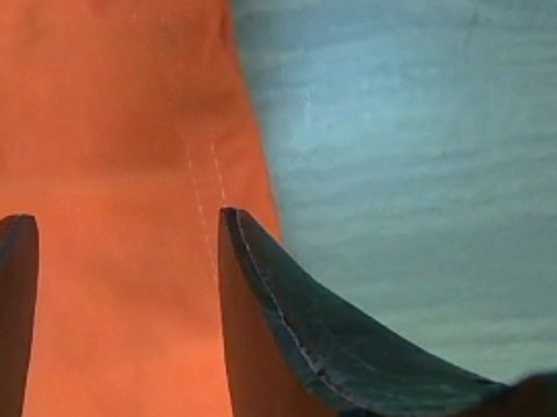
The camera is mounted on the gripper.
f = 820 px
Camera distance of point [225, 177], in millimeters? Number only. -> 189
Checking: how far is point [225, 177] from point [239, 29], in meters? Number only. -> 0.035
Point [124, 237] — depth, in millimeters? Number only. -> 193
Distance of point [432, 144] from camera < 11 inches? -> yes
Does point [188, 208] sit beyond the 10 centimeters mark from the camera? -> yes
